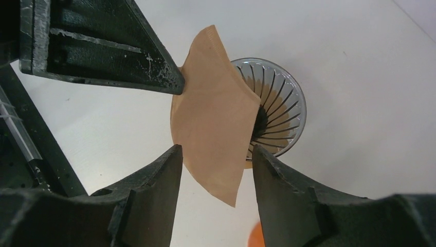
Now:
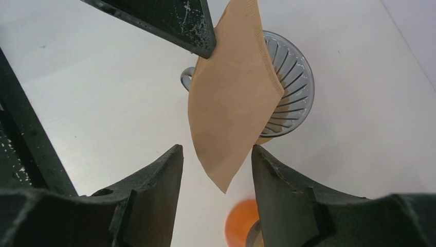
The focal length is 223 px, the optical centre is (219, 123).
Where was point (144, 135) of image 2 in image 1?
hidden
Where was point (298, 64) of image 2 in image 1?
[287, 83]
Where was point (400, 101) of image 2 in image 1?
[424, 92]
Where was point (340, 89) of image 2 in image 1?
[352, 91]
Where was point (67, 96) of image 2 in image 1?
[90, 140]
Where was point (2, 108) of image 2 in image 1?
[41, 158]
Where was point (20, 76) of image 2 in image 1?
[52, 128]
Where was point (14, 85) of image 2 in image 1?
[48, 136]
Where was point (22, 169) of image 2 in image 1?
hidden
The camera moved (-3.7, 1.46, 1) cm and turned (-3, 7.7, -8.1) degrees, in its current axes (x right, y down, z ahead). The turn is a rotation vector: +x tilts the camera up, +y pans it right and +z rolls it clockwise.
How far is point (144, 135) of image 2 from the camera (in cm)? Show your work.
Match in image 1: hidden, so can't triangulate
Depth ≈ 34.0 cm
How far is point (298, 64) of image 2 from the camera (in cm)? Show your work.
Match in image 1: (287, 83)
Lens distortion: small
With the camera's turn undone = (287, 83) rotated by (3, -7.7, 8.1) degrees = (262, 80)
Parallax in x = 262 − 298 = -36 px
Pixels from centre = 262 − 219 = 43 px
Depth = (focal length × move right − pixels from centre × move ahead) / parallax = (223 × (-3.7) − 43 × 1) / (-36) = (-825.1 − 43) / (-36) = -868.1 / (-36) = 24.1 cm
